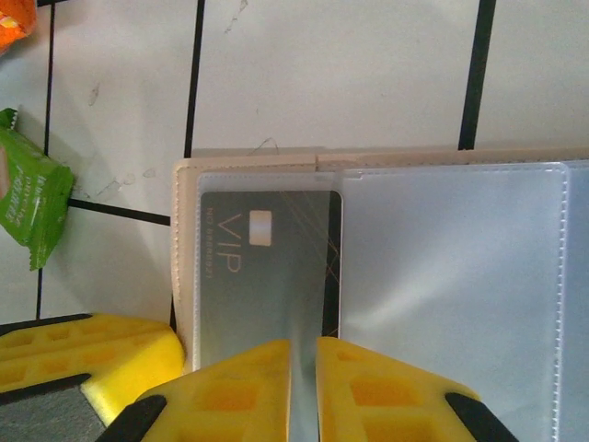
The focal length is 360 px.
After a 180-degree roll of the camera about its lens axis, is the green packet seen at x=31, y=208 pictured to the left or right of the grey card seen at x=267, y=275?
right
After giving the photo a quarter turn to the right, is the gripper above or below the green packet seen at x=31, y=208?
below
